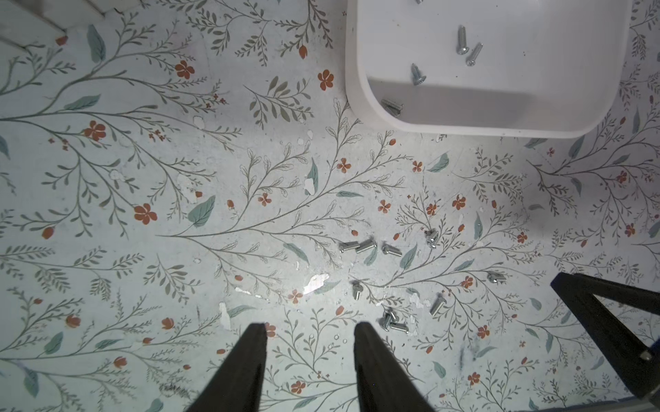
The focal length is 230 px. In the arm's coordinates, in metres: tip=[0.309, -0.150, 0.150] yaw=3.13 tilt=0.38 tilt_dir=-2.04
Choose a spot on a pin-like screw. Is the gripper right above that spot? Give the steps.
Pin-like screw: pixel (464, 49)
Spot straight below the gripper: (290, 238)
Gap right in the picture ≈ 0.174 m
Gap up in the picture ≈ 0.175 m
Picture right, in the arm's axes = (cos(yaw), sin(yaw)) = (cos(3.13), sin(3.13)) = (-1.000, 0.012)
Picture up, in the arm's axes = (-sin(yaw), cos(yaw)) = (-0.012, -1.000)
Move = gap right · picture right + gap up · picture up = 0.174 · (-1.000, 0.012) + 0.175 · (-0.012, -1.000) = (-0.176, -0.173) m
Goal = tip + move = (0.309, -0.150) + (-0.176, -0.173) = (0.133, -0.323) m
Distance to move = √((-0.176)² + (-0.173)²) = 0.247 m
Lined up (within 0.02 m)? 0.247 ≥ 0.02, so no
